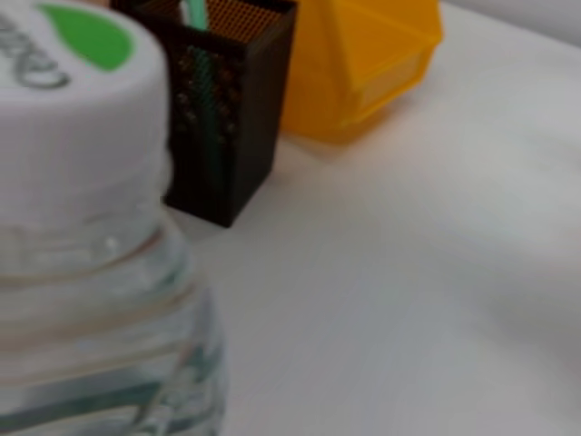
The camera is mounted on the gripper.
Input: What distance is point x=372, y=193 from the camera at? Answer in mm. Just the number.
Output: 365
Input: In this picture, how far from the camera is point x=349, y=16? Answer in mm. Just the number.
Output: 462
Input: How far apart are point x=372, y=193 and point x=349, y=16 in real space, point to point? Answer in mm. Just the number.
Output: 180
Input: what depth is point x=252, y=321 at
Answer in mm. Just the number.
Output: 267
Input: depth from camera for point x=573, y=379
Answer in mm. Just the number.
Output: 270
